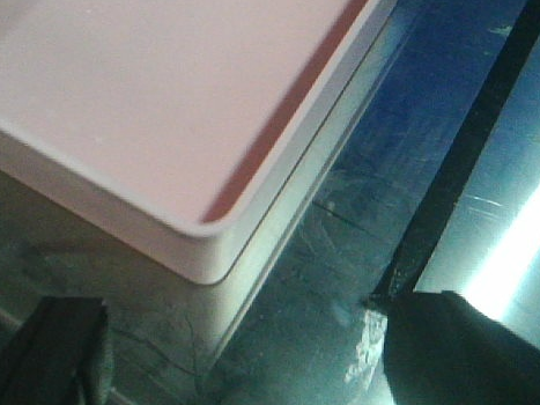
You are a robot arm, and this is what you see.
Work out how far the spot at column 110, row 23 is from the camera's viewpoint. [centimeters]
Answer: about 33.2 centimetres
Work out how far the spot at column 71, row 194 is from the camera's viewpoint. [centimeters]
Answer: about 24.4 centimetres
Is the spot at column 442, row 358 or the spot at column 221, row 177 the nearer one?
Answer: the spot at column 442, row 358
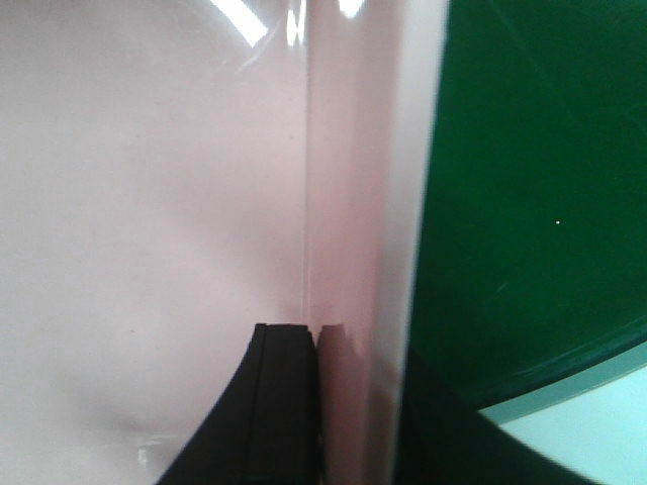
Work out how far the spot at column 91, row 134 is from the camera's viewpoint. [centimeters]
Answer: about 16.2 centimetres
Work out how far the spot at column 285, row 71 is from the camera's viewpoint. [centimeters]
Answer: about 16.0 centimetres
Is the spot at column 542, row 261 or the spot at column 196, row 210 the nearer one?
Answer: the spot at column 196, row 210
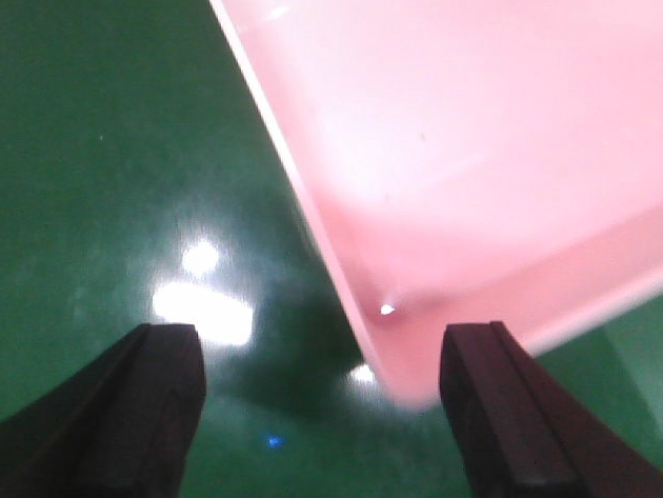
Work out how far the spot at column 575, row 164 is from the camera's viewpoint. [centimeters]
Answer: about 27.9 centimetres
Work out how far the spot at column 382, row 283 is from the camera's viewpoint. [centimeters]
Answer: about 27.2 centimetres
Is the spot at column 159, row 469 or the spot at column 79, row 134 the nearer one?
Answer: the spot at column 159, row 469
